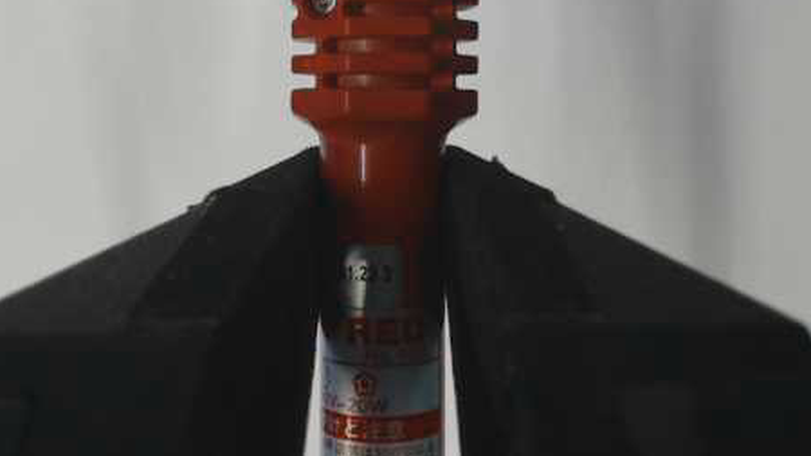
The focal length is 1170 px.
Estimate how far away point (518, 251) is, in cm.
10.4
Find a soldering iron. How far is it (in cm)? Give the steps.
Pixel: (381, 231)
Edges: (292, 107), (474, 107)
Size in the image = 474 − 292 = 182 px
Actual size ≈ 2.3 cm
Depth = focal length × actual size ÷ size in the image = 1170 × 2.3 ÷ 182 = 14.8 cm
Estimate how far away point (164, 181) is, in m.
0.239
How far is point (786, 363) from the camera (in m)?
0.079
